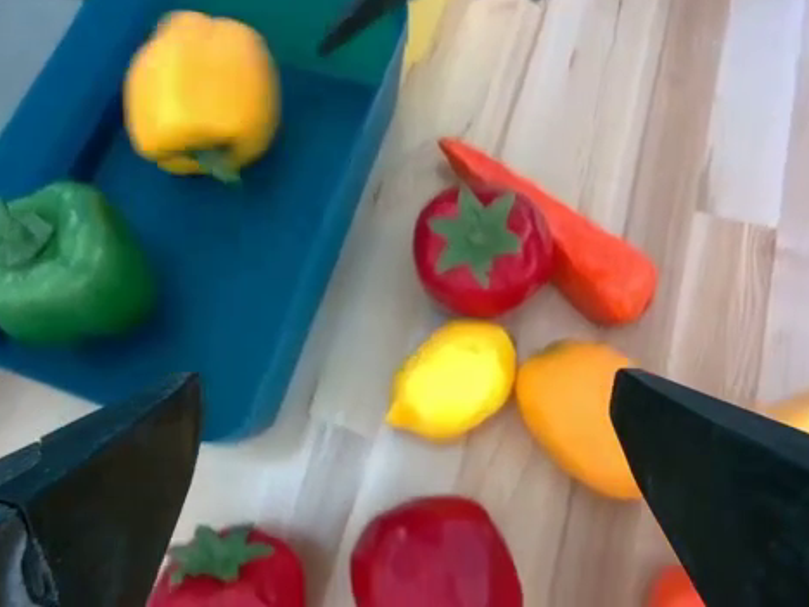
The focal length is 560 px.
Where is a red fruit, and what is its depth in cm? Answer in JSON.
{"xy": [429, 557], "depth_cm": 21.4}
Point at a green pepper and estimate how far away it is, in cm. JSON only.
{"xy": [57, 261], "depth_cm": 25.2}
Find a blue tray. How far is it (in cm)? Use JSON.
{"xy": [241, 244], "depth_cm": 33.3}
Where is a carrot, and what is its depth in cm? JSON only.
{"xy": [605, 275], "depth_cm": 27.6}
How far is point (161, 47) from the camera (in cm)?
29.8
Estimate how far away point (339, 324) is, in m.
0.310
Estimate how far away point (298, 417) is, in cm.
29.5
